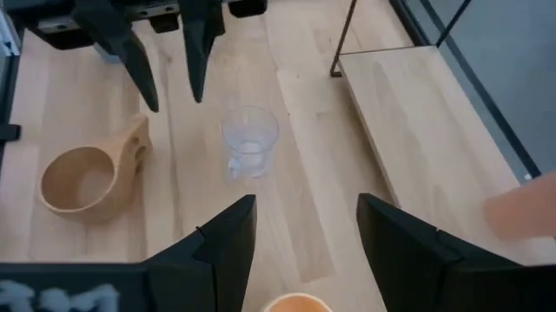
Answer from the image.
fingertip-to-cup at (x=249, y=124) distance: 355 mm
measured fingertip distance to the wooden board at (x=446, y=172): 369 mm
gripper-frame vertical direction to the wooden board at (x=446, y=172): down
